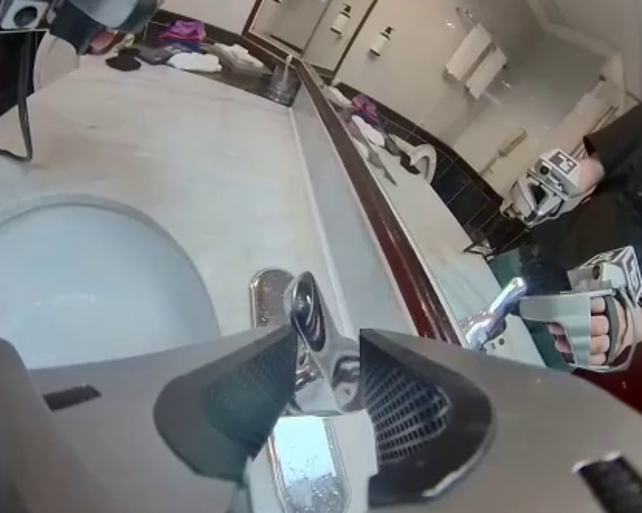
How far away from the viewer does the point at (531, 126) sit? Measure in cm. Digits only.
103.4
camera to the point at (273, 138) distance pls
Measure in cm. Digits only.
50.6
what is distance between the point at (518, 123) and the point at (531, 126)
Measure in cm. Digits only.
9.0
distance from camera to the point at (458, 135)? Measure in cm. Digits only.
147.9
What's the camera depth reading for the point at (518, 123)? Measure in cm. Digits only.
109.4
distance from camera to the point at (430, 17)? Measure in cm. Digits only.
78.1
